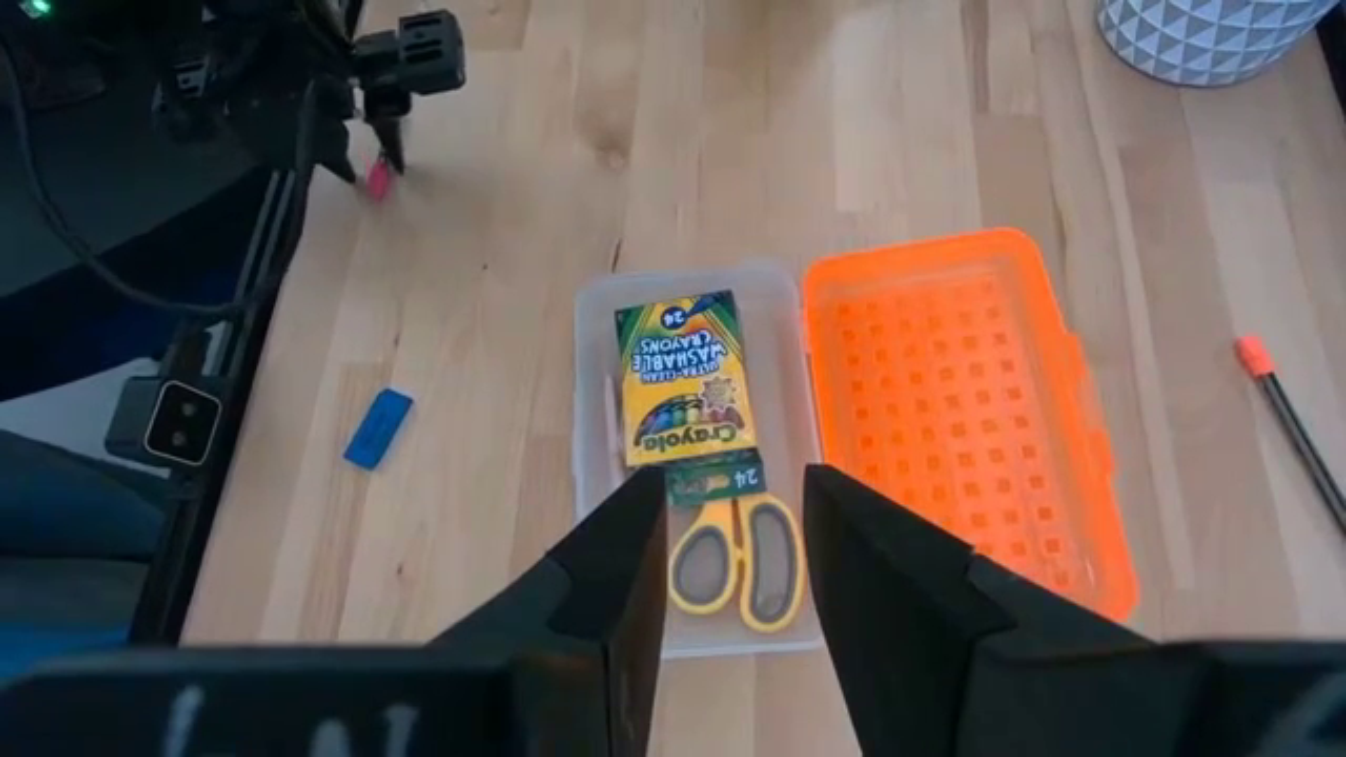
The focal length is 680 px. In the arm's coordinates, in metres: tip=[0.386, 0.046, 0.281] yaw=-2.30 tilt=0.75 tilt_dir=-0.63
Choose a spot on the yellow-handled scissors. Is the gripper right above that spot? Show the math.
Yellow-handled scissors: at (737, 551)
Spot straight below the gripper: (733, 607)
Gap right in the image ≈ 0.002 m
Gap up in the image ≈ 0.029 m
Image right, in the arm's axes = (cos(yaw), sin(yaw)) = (cos(-2.30), sin(-2.30)) = (-0.666, -0.746)
Image up, in the arm's axes = (-sin(yaw), cos(yaw)) = (0.746, -0.666)
Move = gap right × image right + gap up × image up = 0.002 × (-0.666, -0.746) + 0.029 × (0.746, -0.666) = (0.020, -0.021) m
New position = tip + move = (0.386, 0.046) + (0.020, -0.021) = (0.406, 0.025) m
Length of the move = √(0.020² + (-0.021)²) = 0.029 m
Lined up (within 0.02 m)? 0.029 ≥ 0.02, so no
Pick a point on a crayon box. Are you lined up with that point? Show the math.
Crayon box: at (684, 379)
Spot straight below the gripper: (733, 607)
Gap right in the image ≈ -0.024 m
Gap up in the image ≈ 0.118 m
Image right, in the arm's axes = (cos(yaw), sin(yaw)) = (cos(-2.30), sin(-2.30)) = (-0.666, -0.746)
Image up, in the arm's axes = (-sin(yaw), cos(yaw)) = (0.746, -0.666)
Move = gap right × image right + gap up × image up = -0.024 × (-0.666, -0.746) + 0.118 × (0.746, -0.666) = (0.104, -0.061) m
New position = tip + move = (0.386, 0.046) + (0.104, -0.061) = (0.490, -0.015) m
Length of the move = √(0.104² + (-0.061)²) = 0.121 m
Lined up (within 0.02 m)? 0.121 ≥ 0.02, so no
